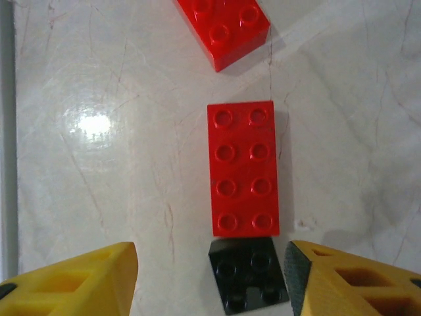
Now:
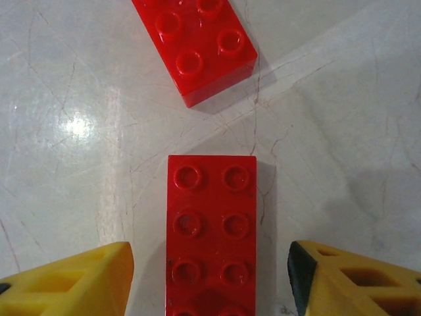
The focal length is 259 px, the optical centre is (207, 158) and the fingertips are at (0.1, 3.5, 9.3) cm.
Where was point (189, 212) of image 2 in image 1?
[225, 144]
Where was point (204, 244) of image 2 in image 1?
[238, 166]
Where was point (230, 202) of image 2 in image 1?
[255, 135]
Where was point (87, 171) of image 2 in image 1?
[141, 128]
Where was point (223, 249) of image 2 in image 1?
[252, 169]
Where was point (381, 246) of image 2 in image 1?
[376, 169]
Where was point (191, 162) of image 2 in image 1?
[224, 108]
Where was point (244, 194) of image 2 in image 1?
[265, 128]
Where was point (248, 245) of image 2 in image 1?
[271, 166]
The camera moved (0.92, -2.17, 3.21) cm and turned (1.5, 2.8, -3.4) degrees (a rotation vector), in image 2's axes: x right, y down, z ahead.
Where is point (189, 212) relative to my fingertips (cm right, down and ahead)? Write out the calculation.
Match in image 1: (225, 144)
Lens distortion: small
With the camera's turn undone = (225, 144) rotated by (-1.5, -2.8, 3.4) degrees = (213, 152)
Disparity in y = 152 - 212 = -60 px
Pixels from centre = 152 - 158 = -6 px
Depth = (focal length * move down - pixels from centre * move ahead) / disparity = (259 * (-2.17) - (-6) * 3.21) / (-60) = (-562.03 - (-19.26)) / (-60) = -542.77 / (-60) = 9.0 cm
Right of the camera = (x - centre x) * depth / focal length = (189 - 207) * 9.0 / 259 = -0.6 cm
Down from the camera = (y - centre y) * depth / focal length = (212 - 158) * 9.0 / 259 = 1.9 cm
From the fingertips = (right, down, depth) - fingertips = (-0.6, 1.9, 9.0) - (0.1, 3.5, 9.3) = (-0.7, -1.6, -0.3) cm
Would the fingertips close on that exact spot? maybe
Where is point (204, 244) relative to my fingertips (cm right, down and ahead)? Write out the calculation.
Match in image 1: (238, 166)
Lens distortion: small
With the camera's turn undone = (238, 166) rotated by (-1.5, -2.8, 3.4) degrees = (225, 174)
Disparity in y = 174 - 244 = -70 px
Pixels from centre = 174 - 158 = 16 px
Depth = (focal length * move down - pixels from centre * move ahead) / disparity = (259 * (-2.17) - 16 * 3.21) / (-70) = (-562.03 - 51.36) / (-70) = -613.39 / (-70) = 8.8 cm
Right of the camera = (x - centre x) * depth / focal length = (204 - 207) * 8.8 / 259 = -0.1 cm
Down from the camera = (y - centre y) * depth / focal length = (244 - 158) * 8.8 / 259 = 2.9 cm
From the fingertips = (right, down, depth) - fingertips = (-0.1, 2.9, 8.8) - (0.1, 3.5, 9.3) = (-0.2, -0.6, -0.5) cm
Would the fingertips close on that exact spot? yes
